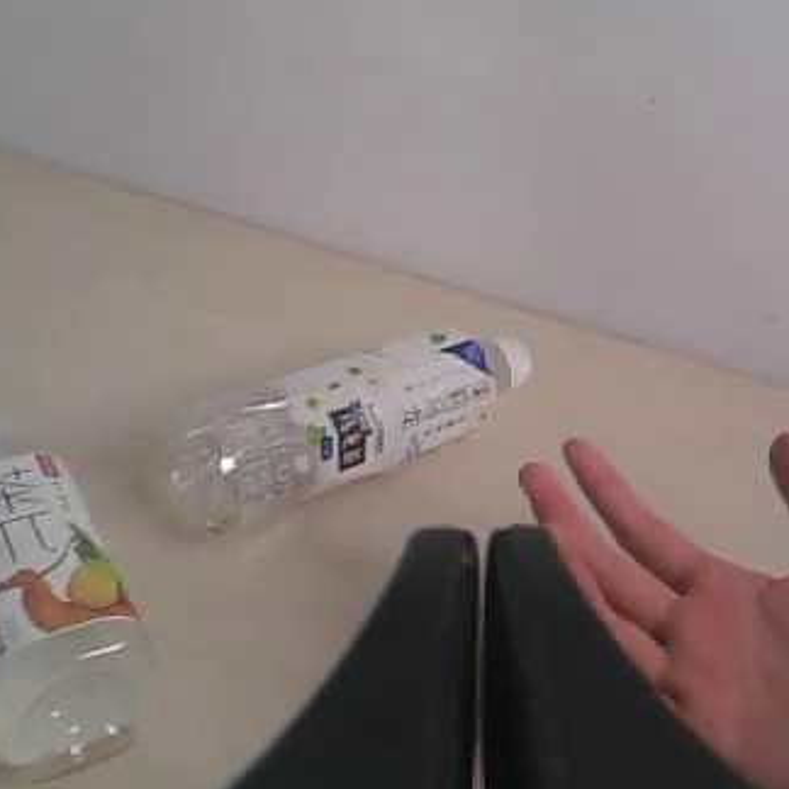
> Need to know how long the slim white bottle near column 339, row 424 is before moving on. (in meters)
about 0.215 m
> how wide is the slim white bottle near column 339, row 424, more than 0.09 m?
no
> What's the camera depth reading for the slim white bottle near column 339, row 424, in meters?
about 0.584 m
